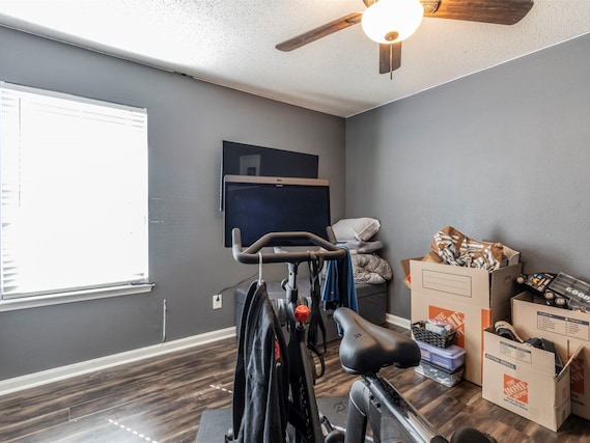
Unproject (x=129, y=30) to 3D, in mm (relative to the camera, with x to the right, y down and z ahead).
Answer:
(-1068, -1234, 2009)

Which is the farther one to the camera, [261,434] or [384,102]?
[384,102]

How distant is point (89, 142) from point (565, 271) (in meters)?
3.52

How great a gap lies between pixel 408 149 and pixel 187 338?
108 inches

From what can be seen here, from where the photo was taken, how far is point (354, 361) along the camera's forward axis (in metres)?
0.96

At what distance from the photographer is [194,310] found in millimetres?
2707

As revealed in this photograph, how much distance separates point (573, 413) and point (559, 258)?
38.2 inches

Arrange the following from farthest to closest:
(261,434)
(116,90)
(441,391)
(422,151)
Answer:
(422,151)
(116,90)
(441,391)
(261,434)

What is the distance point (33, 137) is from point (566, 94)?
365 cm

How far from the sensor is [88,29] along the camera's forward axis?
2012 mm

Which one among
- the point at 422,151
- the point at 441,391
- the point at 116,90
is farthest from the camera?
the point at 422,151

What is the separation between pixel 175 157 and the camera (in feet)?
8.54

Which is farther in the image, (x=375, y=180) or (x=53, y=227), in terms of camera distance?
(x=375, y=180)

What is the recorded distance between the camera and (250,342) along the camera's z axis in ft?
3.69

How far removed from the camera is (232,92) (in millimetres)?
2889

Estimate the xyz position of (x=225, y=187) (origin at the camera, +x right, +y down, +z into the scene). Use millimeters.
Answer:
(-395, -196, 1760)

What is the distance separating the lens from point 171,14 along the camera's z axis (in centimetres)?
183

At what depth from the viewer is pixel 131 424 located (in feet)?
5.66

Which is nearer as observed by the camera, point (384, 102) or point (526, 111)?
point (526, 111)

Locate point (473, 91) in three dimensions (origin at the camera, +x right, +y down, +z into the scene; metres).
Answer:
(1.54, -1.11, 2.55)

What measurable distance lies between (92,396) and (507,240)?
10.3 ft

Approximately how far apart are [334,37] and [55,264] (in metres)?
2.46

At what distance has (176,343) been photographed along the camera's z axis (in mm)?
2612
